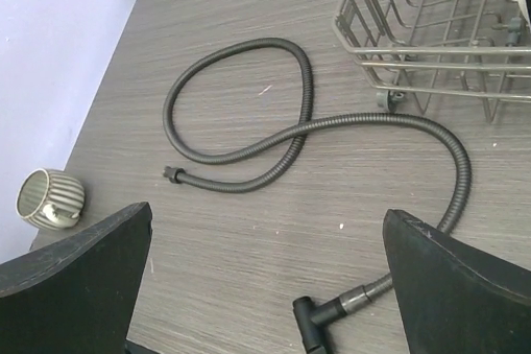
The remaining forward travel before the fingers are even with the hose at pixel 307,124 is 10.9 in.
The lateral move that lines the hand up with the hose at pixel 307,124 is 1.7 in right.
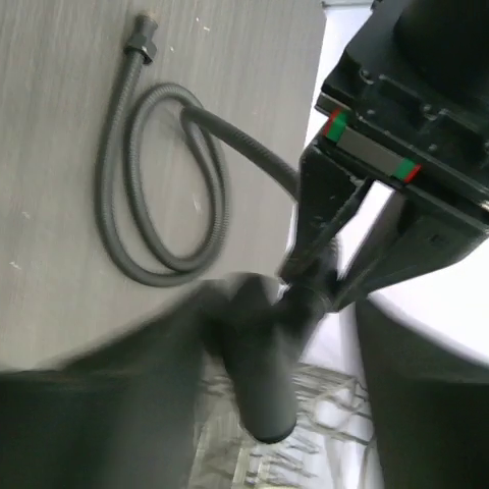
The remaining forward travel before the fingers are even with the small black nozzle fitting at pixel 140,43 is 9.4 in.
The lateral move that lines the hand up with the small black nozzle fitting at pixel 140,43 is 4.5 in left.
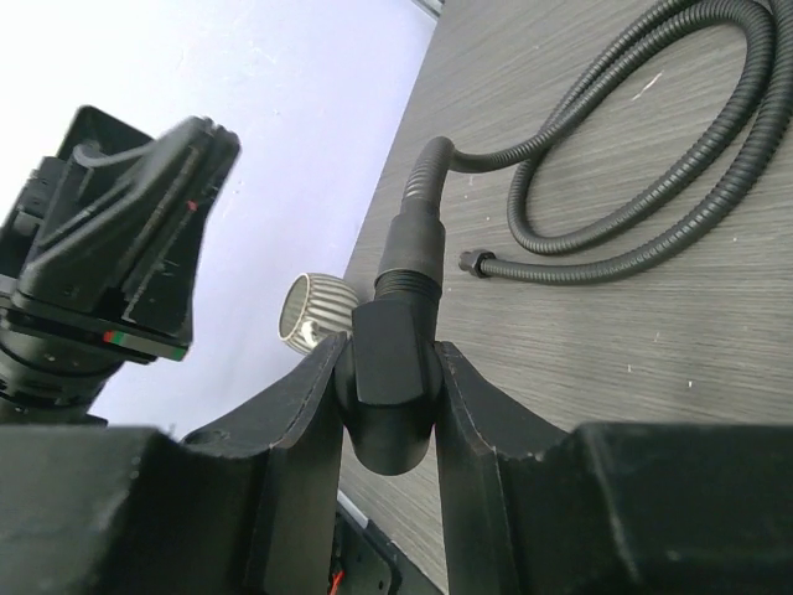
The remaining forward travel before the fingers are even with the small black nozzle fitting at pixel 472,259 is 7.7 in.
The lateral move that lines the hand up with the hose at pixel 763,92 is 7.7 in right.
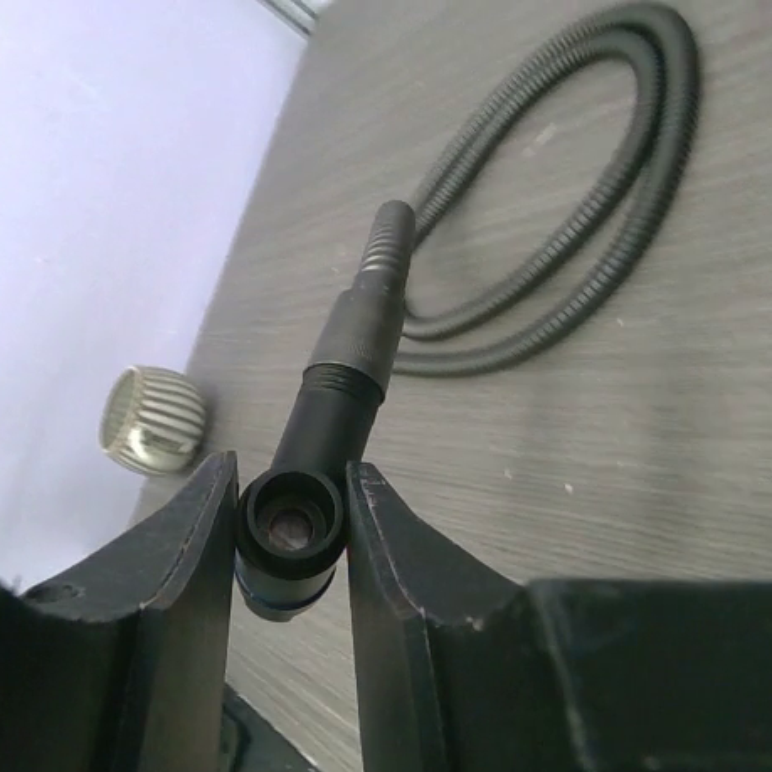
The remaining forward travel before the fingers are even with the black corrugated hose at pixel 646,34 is 10.7 in.
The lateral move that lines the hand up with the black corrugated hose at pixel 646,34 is 6.9 in right.
